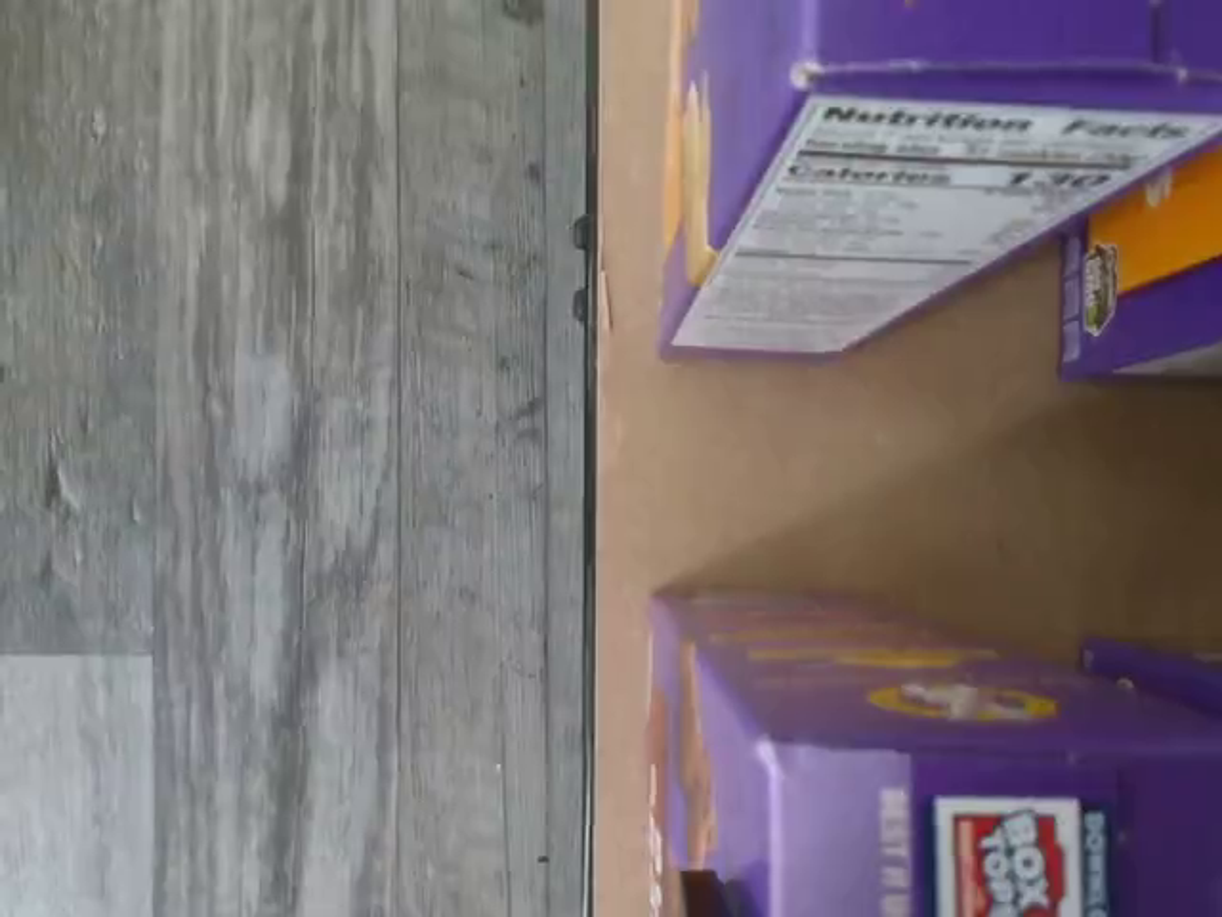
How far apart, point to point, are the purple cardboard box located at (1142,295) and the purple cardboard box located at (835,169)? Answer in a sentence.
The distance separating the purple cardboard box located at (1142,295) and the purple cardboard box located at (835,169) is roughly 16 cm.
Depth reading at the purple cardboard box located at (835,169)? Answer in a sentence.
In camera coordinates, the purple cardboard box located at (835,169) has a depth of 13 cm.
